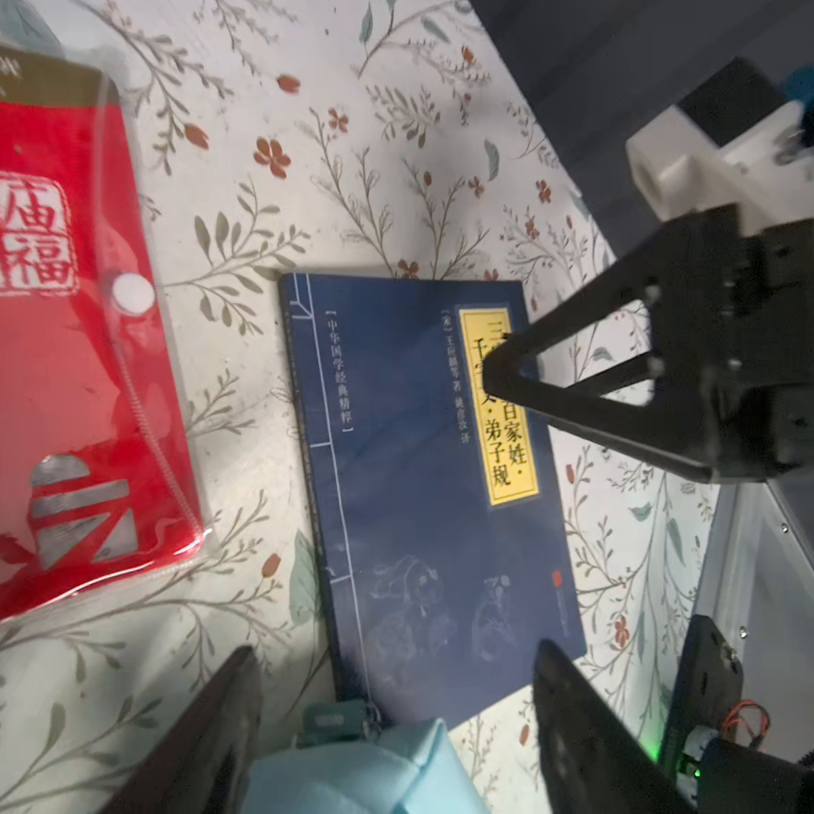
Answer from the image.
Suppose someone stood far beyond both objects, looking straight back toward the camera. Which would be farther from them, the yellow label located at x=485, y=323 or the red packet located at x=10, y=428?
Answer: the red packet
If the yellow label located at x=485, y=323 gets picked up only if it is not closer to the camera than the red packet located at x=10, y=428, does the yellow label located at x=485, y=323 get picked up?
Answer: yes
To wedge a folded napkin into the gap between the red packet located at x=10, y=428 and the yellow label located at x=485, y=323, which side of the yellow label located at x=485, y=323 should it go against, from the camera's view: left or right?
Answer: left
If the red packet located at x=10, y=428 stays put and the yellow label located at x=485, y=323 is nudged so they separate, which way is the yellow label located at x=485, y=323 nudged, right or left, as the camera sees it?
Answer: right
